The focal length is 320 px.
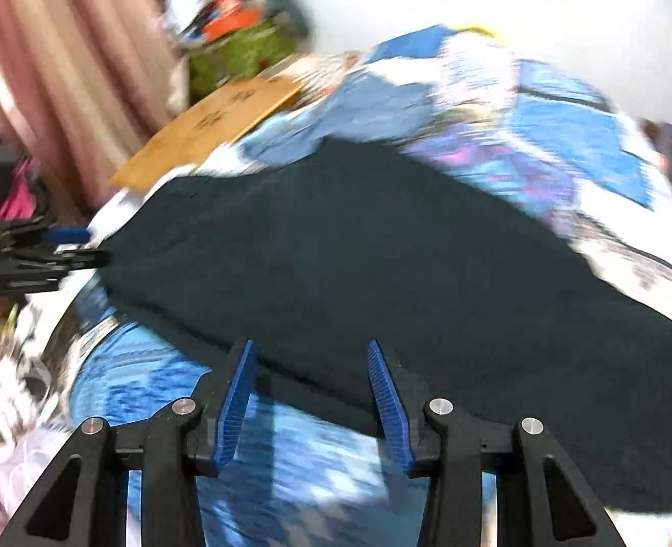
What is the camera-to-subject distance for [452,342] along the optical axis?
5.98 inches

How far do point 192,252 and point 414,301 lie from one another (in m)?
0.170

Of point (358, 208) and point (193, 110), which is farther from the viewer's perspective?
point (193, 110)

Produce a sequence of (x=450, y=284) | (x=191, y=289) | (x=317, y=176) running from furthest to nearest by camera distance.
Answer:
(x=317, y=176) > (x=191, y=289) > (x=450, y=284)

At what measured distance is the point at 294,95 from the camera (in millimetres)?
724

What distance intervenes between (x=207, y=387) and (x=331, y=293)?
0.350 ft

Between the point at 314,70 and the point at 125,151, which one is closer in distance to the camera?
the point at 314,70

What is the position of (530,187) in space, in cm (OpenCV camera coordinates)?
(20.0, -8.6, 26.8)

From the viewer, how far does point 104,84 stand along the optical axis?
1.013 m

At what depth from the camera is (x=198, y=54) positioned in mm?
1226

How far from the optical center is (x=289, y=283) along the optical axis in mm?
191

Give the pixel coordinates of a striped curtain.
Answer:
[43, 64]

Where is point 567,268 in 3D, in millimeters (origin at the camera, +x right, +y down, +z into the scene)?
(159, -3, 173)

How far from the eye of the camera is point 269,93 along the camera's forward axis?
717 millimetres

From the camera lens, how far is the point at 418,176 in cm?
23.2

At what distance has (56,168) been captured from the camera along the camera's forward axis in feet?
3.117

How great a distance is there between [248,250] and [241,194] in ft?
0.312

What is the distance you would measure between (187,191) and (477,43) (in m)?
0.712
